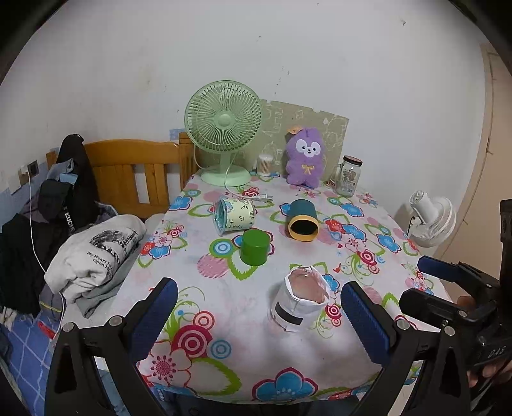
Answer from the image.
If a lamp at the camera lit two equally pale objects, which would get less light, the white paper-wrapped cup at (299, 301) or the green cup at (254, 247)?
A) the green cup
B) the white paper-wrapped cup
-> A
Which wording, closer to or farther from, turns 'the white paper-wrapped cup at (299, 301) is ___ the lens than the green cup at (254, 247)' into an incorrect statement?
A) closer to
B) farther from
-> B
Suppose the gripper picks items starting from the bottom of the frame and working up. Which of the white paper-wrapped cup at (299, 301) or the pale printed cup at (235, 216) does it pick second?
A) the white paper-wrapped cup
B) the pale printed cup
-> B
